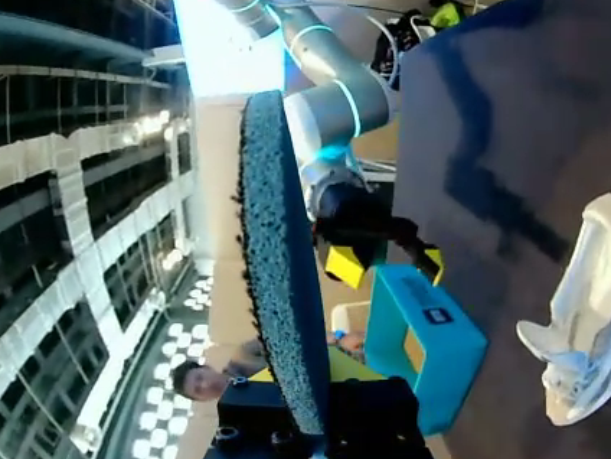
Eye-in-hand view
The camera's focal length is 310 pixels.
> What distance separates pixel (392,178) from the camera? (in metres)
I'd say 2.04 metres.
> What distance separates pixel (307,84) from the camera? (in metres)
I'd say 2.08 metres.
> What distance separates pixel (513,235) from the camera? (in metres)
I'd say 0.43 metres.
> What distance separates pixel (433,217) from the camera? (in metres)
I'd say 0.75 metres.
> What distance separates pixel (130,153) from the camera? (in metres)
I'd say 5.27 metres.
